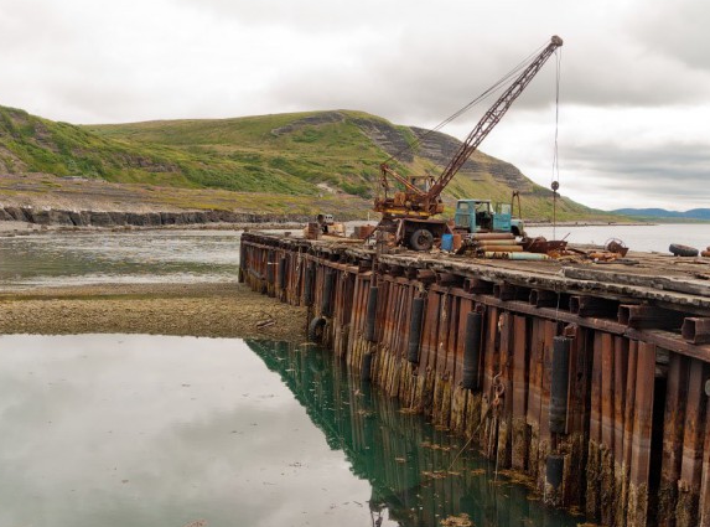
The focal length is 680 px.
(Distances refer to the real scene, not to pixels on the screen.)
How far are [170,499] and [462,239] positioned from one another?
16.0 meters

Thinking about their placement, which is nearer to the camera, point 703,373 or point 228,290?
point 703,373

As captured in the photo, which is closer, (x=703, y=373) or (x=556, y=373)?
(x=703, y=373)

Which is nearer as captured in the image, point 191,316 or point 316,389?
point 316,389

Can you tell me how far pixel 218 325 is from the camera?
31.5m

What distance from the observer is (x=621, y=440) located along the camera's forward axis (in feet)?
37.3

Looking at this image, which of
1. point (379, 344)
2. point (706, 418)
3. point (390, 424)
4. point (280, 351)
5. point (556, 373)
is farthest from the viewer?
point (280, 351)

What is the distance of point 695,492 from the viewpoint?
32.6 feet

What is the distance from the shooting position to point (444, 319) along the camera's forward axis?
18.2 meters

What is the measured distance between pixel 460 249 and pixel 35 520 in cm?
1708

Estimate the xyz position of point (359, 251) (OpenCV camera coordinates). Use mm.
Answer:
(191, -479, 26266)

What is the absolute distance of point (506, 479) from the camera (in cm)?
1446

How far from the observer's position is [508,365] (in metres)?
15.0

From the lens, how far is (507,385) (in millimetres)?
14858

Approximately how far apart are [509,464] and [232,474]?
20.9 feet

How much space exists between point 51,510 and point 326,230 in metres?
34.6

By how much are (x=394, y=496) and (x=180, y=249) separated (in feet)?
220

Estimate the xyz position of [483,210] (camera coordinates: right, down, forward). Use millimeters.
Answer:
(6304, -2605, 33299)

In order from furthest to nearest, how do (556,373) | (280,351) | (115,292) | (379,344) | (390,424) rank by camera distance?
(115,292)
(280,351)
(379,344)
(390,424)
(556,373)

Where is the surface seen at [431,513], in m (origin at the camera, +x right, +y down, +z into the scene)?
(1.59, 5.17, 13.97)

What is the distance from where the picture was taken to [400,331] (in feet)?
69.1

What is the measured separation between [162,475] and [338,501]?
4.26m

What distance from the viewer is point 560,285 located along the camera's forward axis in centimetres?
1305
